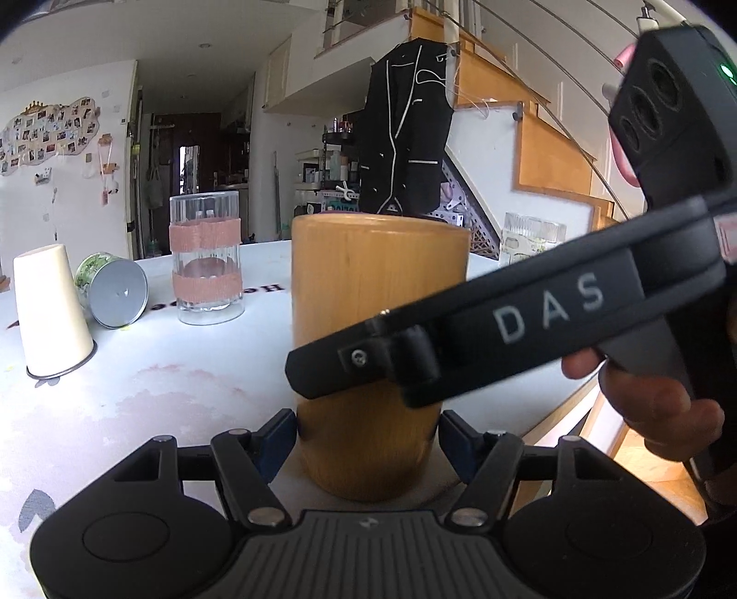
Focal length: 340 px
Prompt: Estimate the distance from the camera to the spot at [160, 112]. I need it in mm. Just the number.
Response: 2831

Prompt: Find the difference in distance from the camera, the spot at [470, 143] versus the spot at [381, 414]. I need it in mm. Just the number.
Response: 735

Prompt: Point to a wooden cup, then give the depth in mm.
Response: [375, 269], 95 mm

